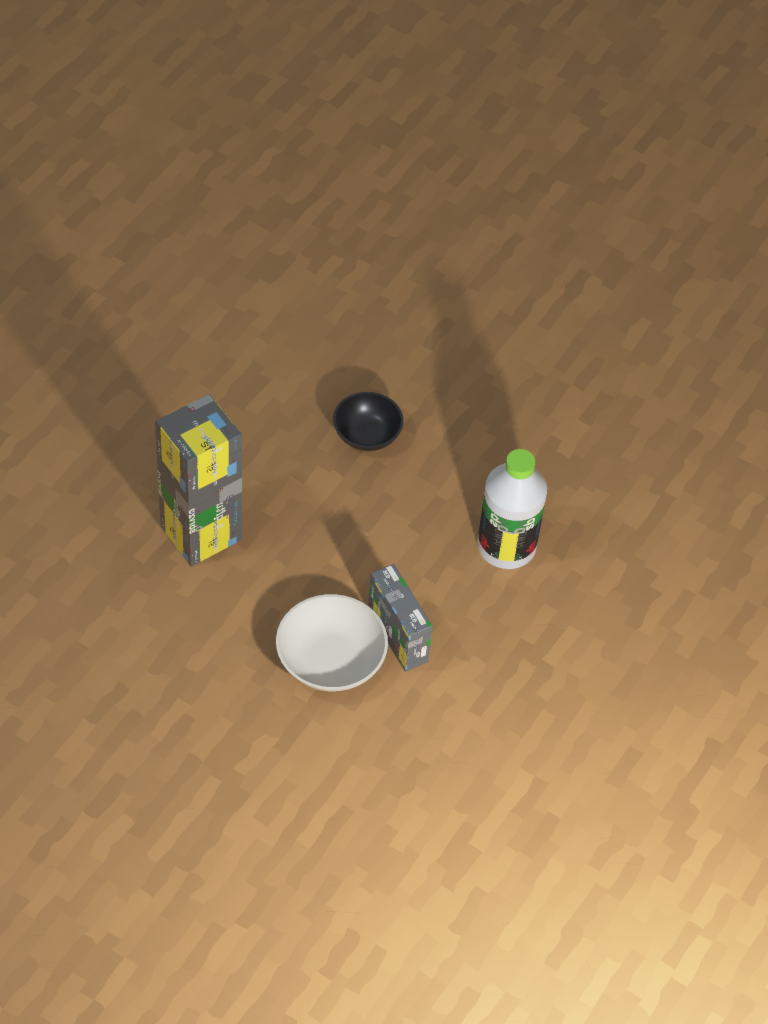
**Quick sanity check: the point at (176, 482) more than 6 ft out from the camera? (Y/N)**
Y

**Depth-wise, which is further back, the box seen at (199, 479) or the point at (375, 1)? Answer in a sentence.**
The point at (375, 1) is more distant.

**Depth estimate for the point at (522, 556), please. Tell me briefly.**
Estimated at 8 ft.

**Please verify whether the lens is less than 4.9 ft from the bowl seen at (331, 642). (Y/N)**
N

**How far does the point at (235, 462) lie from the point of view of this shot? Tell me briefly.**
Roughly 8 ft from the viewpoint.

